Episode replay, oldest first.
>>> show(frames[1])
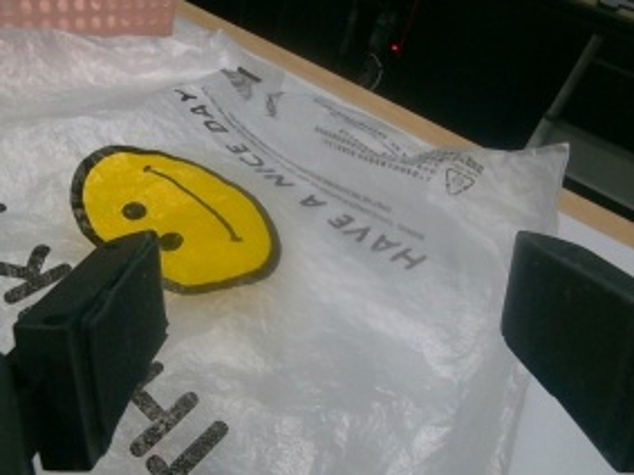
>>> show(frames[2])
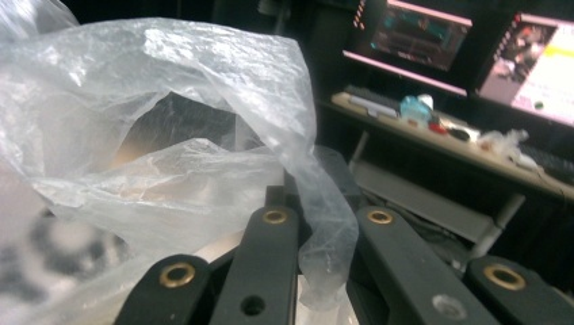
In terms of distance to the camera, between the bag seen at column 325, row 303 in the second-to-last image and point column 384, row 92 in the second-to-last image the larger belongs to point column 384, row 92 in the second-to-last image.
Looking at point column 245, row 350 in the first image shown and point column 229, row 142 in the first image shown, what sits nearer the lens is point column 245, row 350 in the first image shown.
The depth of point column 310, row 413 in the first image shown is 8 inches.
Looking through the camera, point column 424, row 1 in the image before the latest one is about 75 inches away.
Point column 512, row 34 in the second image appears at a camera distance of 46 inches.
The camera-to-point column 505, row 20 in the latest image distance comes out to 47 inches.
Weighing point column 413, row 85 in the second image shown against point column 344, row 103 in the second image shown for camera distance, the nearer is point column 344, row 103 in the second image shown.
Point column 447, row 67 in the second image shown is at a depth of 52 inches.
